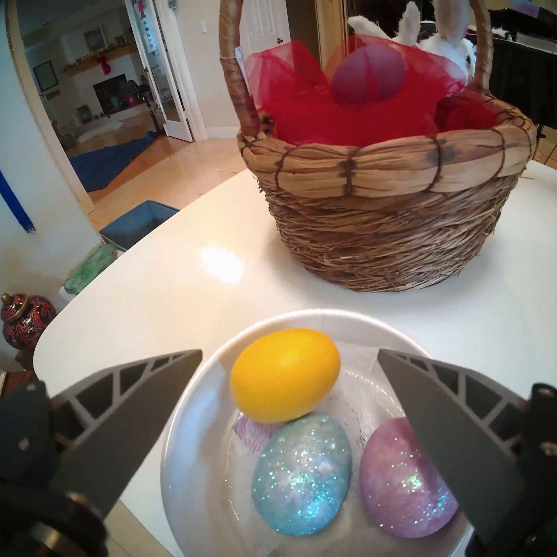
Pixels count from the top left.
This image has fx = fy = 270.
<question>Please tell me the depth of the purple egg @ (372, 74) as seen from the camera.</question>
<answer>16.4 cm</answer>
<question>Please tell me the depth of the white plush bunny as seen from the camera.</question>
<answer>20.1 cm</answer>
<question>Please tell me the depth of the blue glitter egg @ (302, 472) as seen from the camera.</question>
<answer>9.9 cm</answer>
